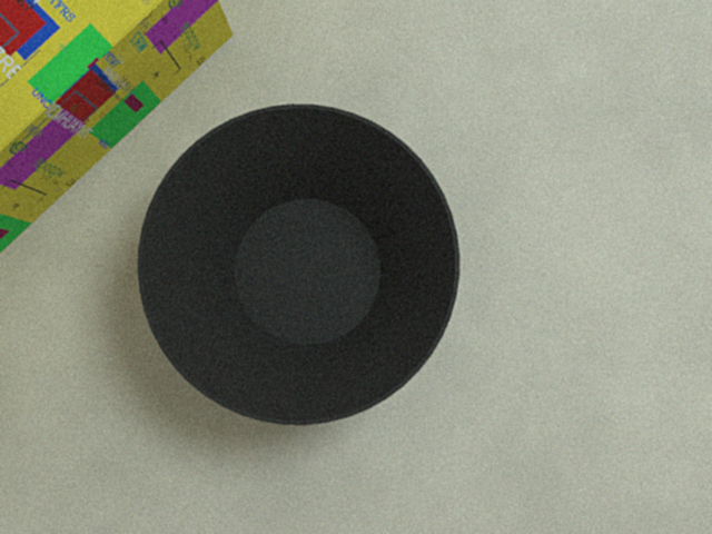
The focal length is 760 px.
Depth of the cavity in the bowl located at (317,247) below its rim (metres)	0.04 m
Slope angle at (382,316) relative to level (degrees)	62°
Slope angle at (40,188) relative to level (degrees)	90°
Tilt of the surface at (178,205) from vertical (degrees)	26°
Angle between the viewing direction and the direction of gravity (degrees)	4°
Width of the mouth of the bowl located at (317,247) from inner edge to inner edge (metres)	0.09 m
